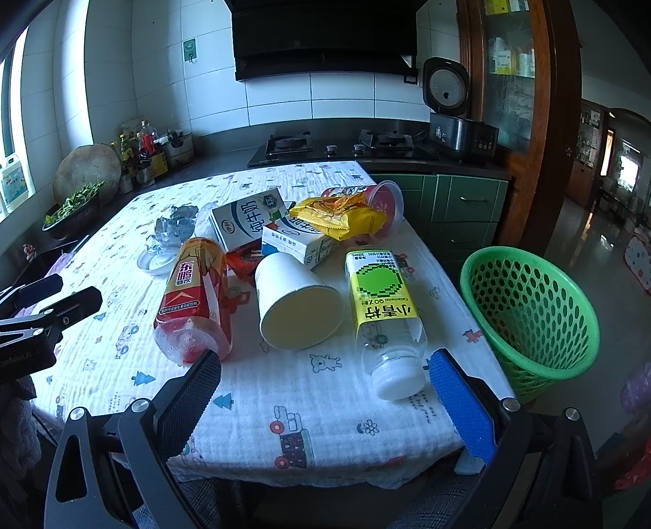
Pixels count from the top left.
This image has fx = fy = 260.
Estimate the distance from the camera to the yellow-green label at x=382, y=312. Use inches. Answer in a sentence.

Seen from the camera, the yellow-green label at x=382, y=312 lies at a depth of 8.0 inches.

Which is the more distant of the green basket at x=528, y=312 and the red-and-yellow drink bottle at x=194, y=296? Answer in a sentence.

When the green basket at x=528, y=312 and the red-and-yellow drink bottle at x=194, y=296 are compared by camera distance, the farther is the green basket.

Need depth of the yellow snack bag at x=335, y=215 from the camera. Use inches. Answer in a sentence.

The camera is separated from the yellow snack bag at x=335, y=215 by 10.9 inches.

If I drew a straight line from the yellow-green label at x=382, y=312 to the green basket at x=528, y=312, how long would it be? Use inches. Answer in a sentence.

As the crow flies, the yellow-green label at x=382, y=312 to the green basket at x=528, y=312 is 16.4 inches.

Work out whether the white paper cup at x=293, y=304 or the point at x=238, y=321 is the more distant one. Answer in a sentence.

Between the point at x=238, y=321 and the white paper cup at x=293, y=304, the one that lies farther from the camera is the point at x=238, y=321.

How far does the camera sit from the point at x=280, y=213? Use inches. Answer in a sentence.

From where the picture was taken, the point at x=280, y=213 is about 14.7 inches away.

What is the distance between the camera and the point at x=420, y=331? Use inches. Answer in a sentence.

In camera coordinates, the point at x=420, y=331 has a depth of 7.9 inches.

